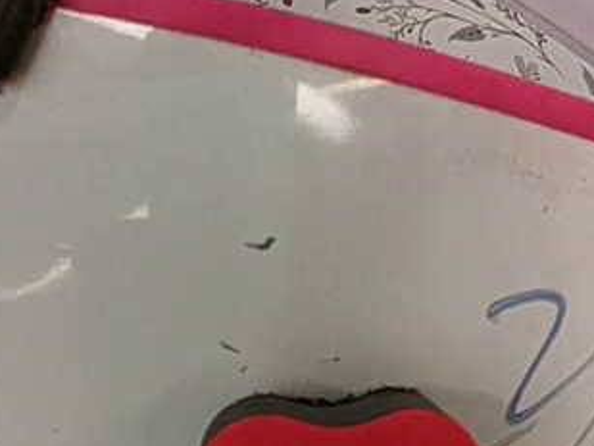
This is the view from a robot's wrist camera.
From this vantage point, how far off is point x=210, y=204? No need to be exact. Spell it out.
Nine centimetres
What's the camera depth reading for point x=391, y=193? No need to be exact. Spell it out.
Nine centimetres
I need to know if point x=41, y=164 is closer than 3.8 centimetres to the camera. Answer yes or no.
No
